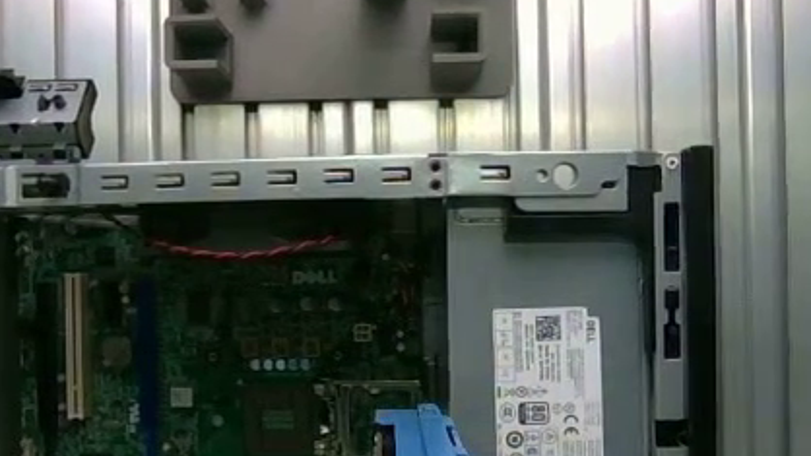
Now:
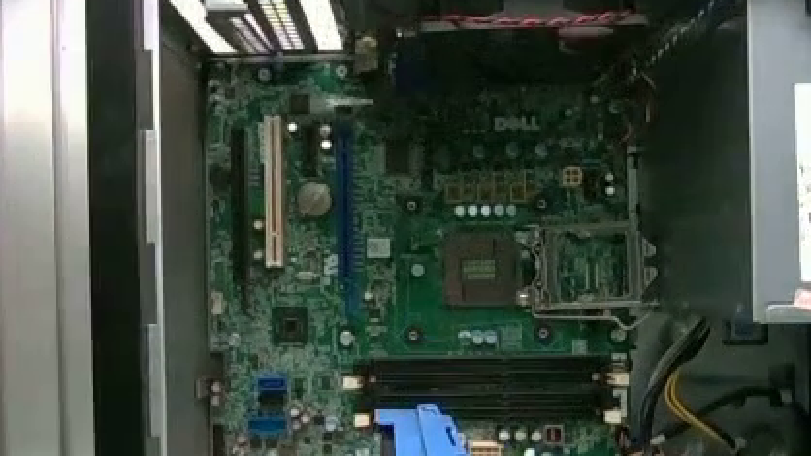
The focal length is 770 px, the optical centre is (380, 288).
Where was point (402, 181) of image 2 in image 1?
[203, 333]
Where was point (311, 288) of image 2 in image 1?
[117, 435]
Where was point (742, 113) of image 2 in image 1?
[446, 333]
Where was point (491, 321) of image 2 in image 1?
out of view
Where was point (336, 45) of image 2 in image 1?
hidden
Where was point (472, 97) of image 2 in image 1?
hidden
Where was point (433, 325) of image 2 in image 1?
out of view
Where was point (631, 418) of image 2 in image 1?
out of view
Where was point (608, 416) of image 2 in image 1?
out of view
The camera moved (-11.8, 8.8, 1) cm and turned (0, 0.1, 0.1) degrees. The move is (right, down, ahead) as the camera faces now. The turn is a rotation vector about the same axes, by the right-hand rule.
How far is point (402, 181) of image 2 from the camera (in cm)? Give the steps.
Match in image 1: (203, 333)
Lens distortion: small
Corrected for the turn = (203, 333) rotated by (0, -0.1, -0.1) degrees = (202, 333)
Disparity in x = 202 - 402 = -200 px
Pixels from centre = 202 - 380 = -178 px
Depth = (focal length * move right - pixels from centre * move ahead) / disparity = (770 * (-11.8) - (-178) * 1) / (-200) = (-9086 - (-178)) / (-200) = -8908 / (-200) = 44.5 cm
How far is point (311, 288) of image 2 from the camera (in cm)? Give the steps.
Match in image 1: (117, 435)
Lens distortion: small
Corrected for the turn = (117, 435) rotated by (0, -0.1, -0.1) degrees = (116, 436)
Disparity in x = 116 - 311 = -195 px
Pixels from centre = 116 - 380 = -264 px
Depth = (focal length * move right - pixels from centre * move ahead) / disparity = (770 * (-11.8) - (-264) * 1) / (-195) = (-9086 - (-264)) / (-195) = -8822 / (-195) = 45.2 cm
